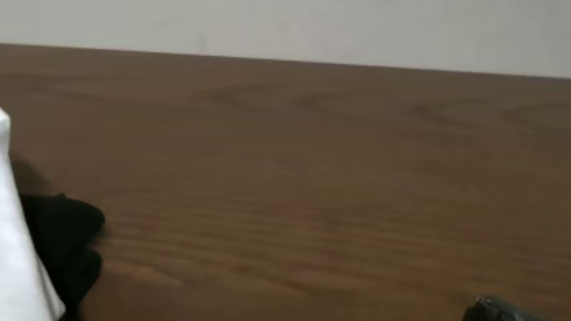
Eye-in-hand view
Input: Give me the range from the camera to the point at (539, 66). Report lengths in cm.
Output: The point at (539, 66) appears at a camera distance of 63.5 cm.
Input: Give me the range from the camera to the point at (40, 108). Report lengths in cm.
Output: The point at (40, 108) appears at a camera distance of 46.4 cm.
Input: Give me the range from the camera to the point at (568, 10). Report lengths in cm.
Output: The point at (568, 10) appears at a camera distance of 60.1 cm.
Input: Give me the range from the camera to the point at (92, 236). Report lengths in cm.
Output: The point at (92, 236) appears at a camera distance of 31.0 cm.
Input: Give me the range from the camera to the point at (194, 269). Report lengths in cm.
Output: The point at (194, 269) appears at a camera distance of 32.7 cm.
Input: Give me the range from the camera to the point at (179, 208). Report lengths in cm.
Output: The point at (179, 208) appears at a camera distance of 37.4 cm.
